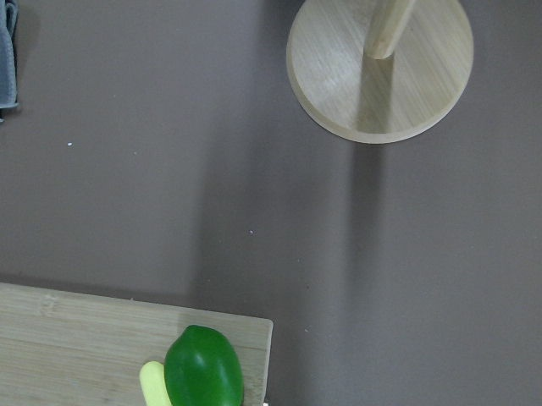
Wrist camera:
the spot at pixel <353, 16> ↔ the spot at pixel <218, 77> distance (centimeters): 12.5
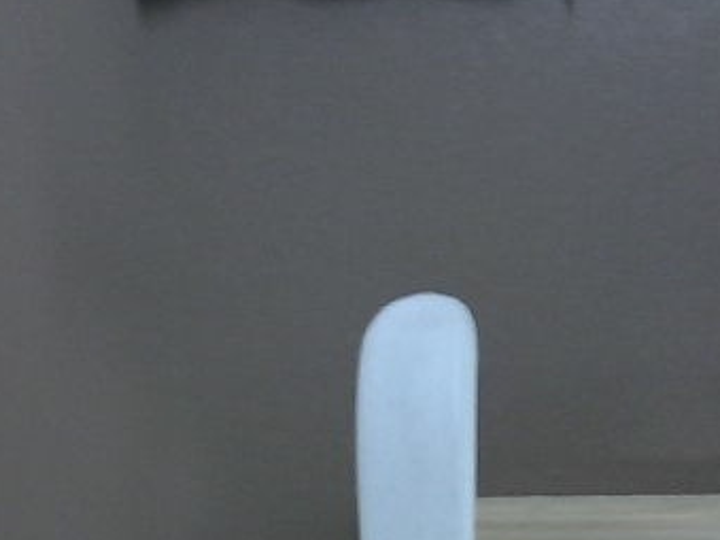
the spot at pixel <120, 90> ↔ the spot at pixel <385, 203> distance (centimeters): 7.8
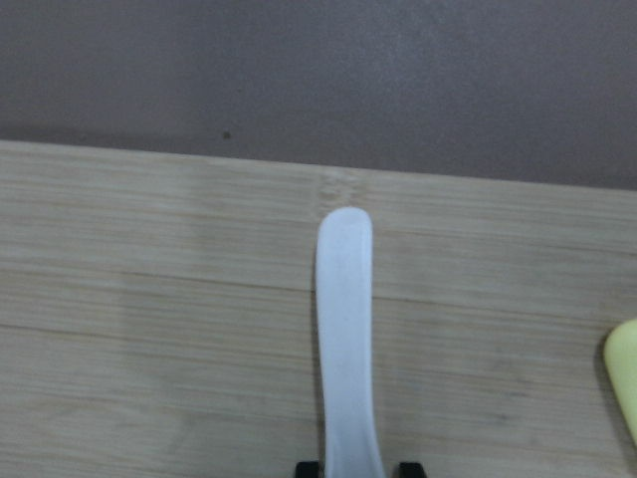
the spot at pixel <316, 54> ↔ the spot at pixel <489, 220> distance (centimeters): 8.5
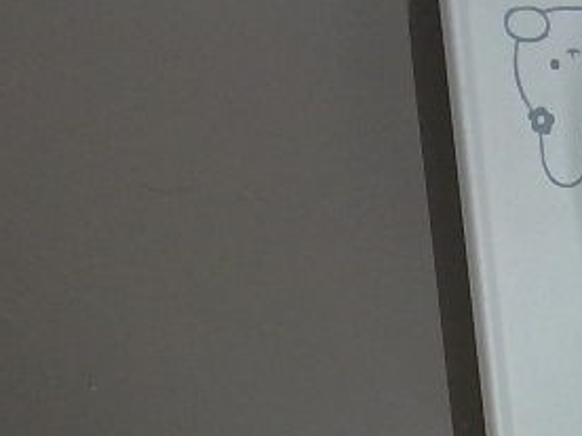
the spot at pixel <353, 186> ↔ the spot at pixel <287, 163> distance (centimeters): 2.3
